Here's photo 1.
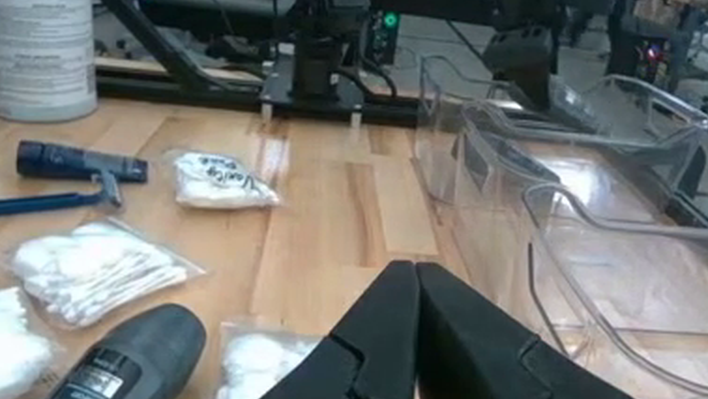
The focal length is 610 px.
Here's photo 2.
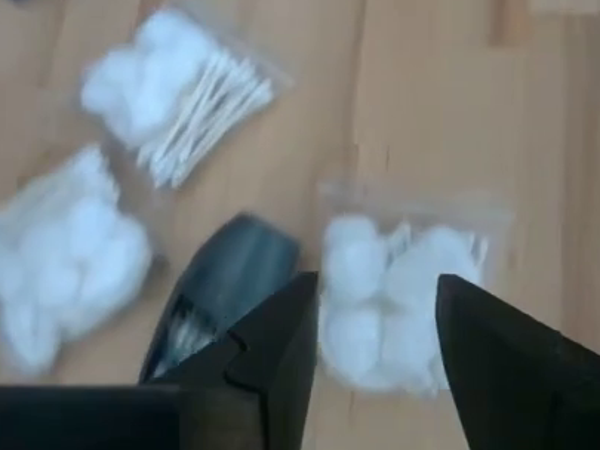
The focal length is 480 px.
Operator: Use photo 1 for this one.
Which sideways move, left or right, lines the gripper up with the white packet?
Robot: left
